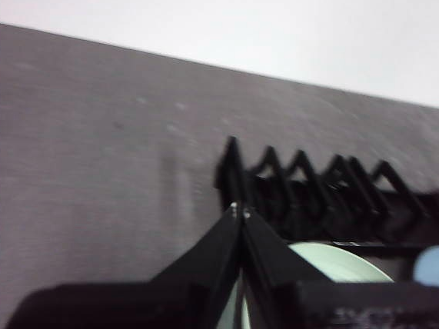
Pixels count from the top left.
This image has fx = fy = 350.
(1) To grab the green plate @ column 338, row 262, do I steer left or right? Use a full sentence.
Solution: The green plate @ column 338, row 262 is positioned to the gripper's right.
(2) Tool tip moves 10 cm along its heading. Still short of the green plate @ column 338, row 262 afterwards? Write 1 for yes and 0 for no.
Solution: 1
